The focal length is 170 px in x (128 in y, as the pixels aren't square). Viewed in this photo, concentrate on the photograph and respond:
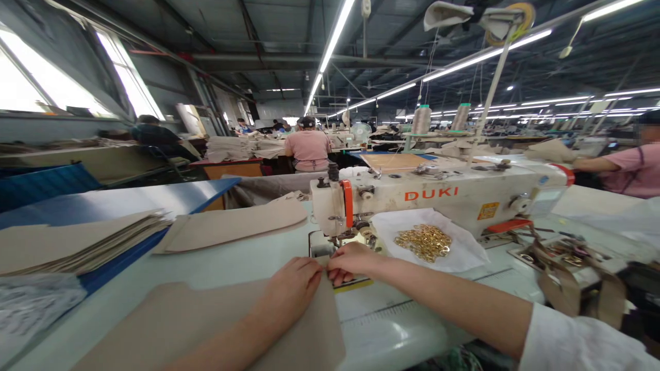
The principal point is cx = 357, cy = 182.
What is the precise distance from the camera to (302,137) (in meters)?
1.526

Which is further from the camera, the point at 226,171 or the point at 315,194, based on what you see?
the point at 226,171

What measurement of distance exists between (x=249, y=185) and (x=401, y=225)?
37.33 inches

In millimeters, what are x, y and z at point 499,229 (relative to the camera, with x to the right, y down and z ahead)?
(308, 137, 361)

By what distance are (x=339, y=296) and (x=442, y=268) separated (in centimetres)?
19.1

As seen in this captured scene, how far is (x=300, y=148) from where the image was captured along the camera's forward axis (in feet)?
5.040

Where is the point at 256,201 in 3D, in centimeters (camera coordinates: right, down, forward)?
(-65.7, 15.8, 106.6)

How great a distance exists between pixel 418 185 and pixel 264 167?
65.09 inches

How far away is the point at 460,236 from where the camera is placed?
0.362 meters

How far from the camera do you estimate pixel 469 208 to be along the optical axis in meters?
0.350

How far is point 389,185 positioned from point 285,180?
898mm

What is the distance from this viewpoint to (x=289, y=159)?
2013 mm

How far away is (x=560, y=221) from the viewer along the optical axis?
0.475m

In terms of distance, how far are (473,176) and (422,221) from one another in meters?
0.230

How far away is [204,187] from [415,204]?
3123 millimetres

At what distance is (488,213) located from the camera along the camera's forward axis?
0.356 metres

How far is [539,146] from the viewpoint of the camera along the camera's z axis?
118.4cm

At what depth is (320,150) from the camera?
5.179 ft

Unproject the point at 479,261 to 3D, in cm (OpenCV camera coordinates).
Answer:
(22.5, 19.4, 30.8)
